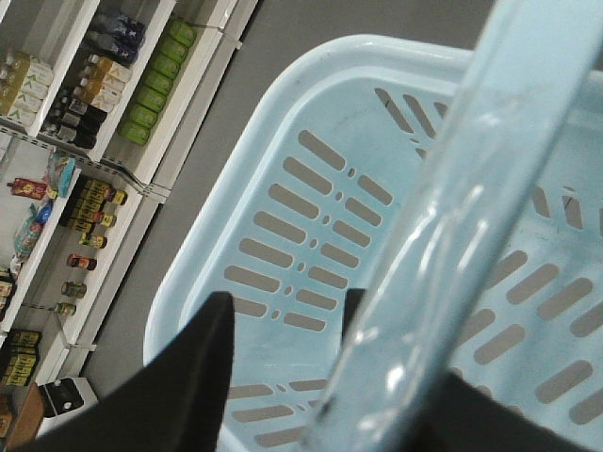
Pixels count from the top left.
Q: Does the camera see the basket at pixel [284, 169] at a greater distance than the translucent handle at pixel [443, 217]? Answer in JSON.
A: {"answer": true}
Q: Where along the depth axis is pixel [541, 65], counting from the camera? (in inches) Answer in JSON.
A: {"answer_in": 3.2}
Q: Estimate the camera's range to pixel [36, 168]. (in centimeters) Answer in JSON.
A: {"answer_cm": 248.8}
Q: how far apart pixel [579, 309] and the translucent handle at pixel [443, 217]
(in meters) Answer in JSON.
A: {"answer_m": 0.233}
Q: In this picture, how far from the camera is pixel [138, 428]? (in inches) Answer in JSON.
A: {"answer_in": 2.7}
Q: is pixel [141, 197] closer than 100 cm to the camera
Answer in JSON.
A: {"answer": false}
